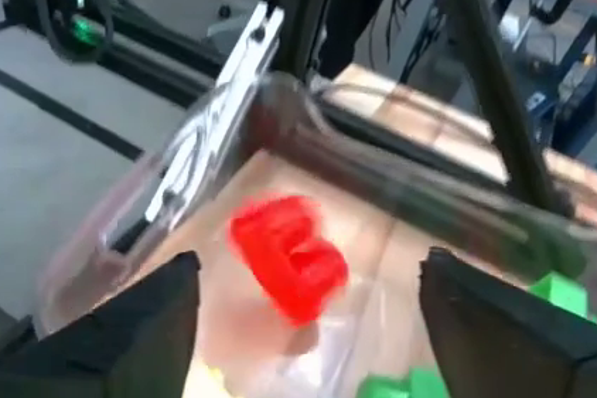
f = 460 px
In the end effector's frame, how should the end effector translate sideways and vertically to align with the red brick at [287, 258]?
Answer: You'd move 0.3 cm left and 5.5 cm down.
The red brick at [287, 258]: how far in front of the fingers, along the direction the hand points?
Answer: Roughly 11.0 cm ahead of the tips.
